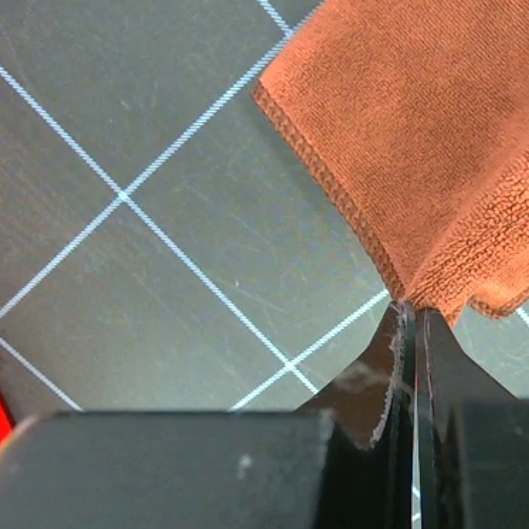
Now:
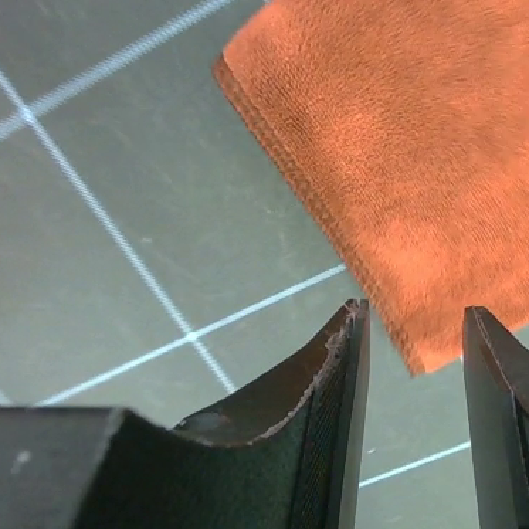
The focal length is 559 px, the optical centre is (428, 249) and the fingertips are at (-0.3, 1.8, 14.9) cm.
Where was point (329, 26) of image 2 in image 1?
[339, 29]
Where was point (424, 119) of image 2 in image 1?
[440, 98]
